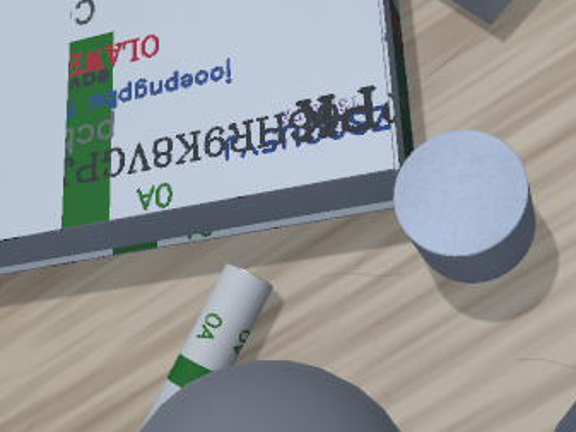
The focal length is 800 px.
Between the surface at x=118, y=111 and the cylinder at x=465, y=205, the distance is 102 mm.
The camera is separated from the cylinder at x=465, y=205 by 184 mm.
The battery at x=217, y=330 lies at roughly 209 mm from the camera.
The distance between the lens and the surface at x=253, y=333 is 221 mm.
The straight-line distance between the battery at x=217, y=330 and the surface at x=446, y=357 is 59 mm.
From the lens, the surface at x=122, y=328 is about 236 mm away.
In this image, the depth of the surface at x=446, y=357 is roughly 200 mm.
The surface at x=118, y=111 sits 228 mm from the camera.
